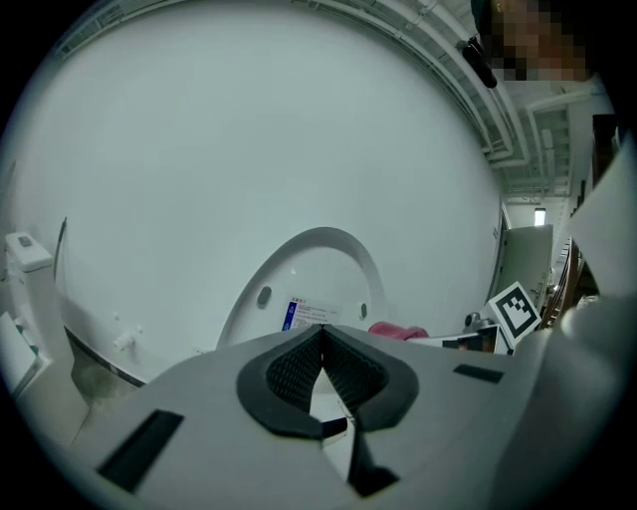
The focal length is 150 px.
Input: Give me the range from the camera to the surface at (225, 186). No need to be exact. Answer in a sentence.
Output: The distance from the camera to the surface at (225, 186) is 325 millimeters.
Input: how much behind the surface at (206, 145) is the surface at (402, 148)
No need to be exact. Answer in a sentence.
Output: Measured from the camera, the surface at (402, 148) sits behind the surface at (206, 145) by 243 millimeters.
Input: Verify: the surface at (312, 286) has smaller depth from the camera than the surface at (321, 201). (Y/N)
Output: Y
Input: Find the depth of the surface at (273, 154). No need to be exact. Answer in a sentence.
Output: The surface at (273, 154) sits 366 millimeters from the camera.
